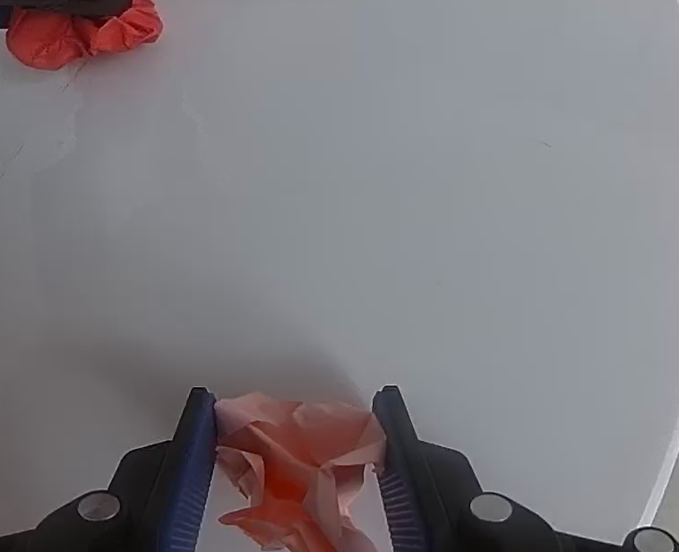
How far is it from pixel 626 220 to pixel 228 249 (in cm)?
11.6

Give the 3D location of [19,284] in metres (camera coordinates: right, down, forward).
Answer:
(-0.107, 0.003, 0.164)

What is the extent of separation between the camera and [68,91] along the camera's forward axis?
198 mm

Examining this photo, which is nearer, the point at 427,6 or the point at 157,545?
the point at 157,545

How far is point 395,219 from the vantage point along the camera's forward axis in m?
0.15

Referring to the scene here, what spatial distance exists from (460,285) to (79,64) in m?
0.18

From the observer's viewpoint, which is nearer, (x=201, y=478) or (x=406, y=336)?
(x=201, y=478)

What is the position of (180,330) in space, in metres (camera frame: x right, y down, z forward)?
(-0.044, 0.015, 0.149)

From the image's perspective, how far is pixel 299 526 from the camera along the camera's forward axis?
0.302 ft

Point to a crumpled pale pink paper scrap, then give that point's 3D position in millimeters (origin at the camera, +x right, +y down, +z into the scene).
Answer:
(303, 463), at (-7, 36, 102)

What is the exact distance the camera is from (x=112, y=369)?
0.482ft

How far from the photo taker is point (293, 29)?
0.628 ft

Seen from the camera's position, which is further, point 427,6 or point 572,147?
point 427,6

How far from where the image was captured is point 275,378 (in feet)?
0.46

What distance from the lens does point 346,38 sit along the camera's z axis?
18.6 cm

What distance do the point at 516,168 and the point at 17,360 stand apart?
0.540 feet

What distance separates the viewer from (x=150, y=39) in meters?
0.20

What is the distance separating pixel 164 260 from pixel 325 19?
108mm
